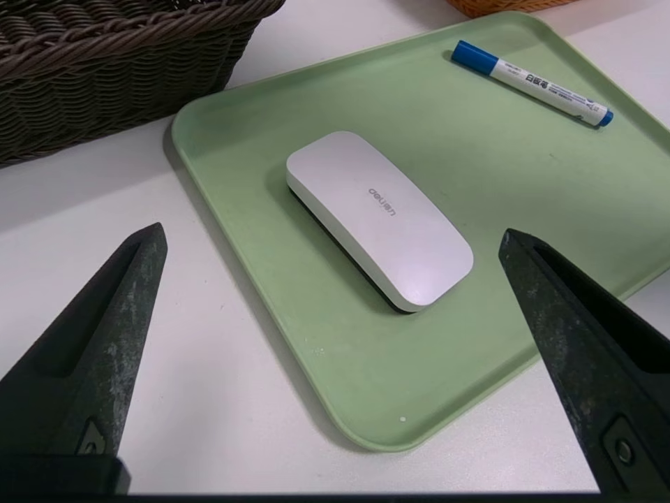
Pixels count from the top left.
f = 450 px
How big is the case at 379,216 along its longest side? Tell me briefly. 12.9 centimeters or so.
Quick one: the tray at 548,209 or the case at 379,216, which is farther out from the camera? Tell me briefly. The tray is the farther one.
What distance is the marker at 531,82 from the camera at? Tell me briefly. That's 38.0 centimeters.
